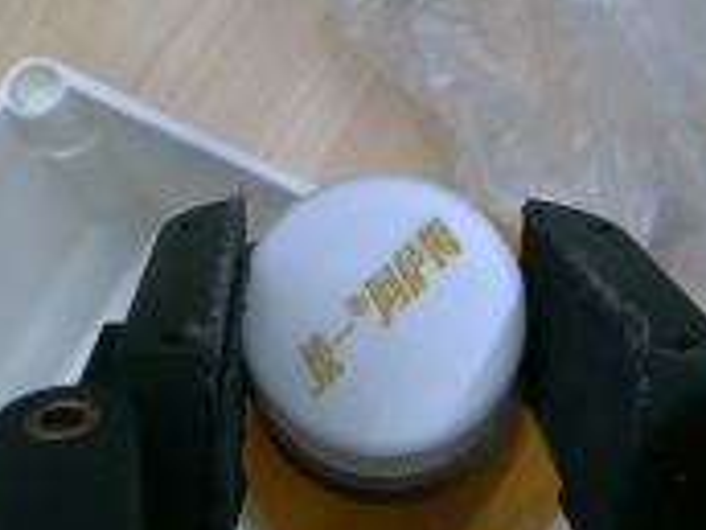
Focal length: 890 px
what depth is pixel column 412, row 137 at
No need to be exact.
around 0.32 meters

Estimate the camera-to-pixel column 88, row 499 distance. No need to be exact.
around 0.06 meters

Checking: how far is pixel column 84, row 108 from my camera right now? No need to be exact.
around 0.26 meters

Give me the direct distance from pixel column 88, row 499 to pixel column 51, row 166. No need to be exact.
around 0.23 meters

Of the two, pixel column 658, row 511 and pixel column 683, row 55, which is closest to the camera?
pixel column 658, row 511

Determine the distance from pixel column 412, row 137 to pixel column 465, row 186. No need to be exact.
around 0.05 meters

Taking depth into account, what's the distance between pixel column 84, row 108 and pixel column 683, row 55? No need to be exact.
around 0.17 meters

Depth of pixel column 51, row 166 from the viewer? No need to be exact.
around 0.27 meters

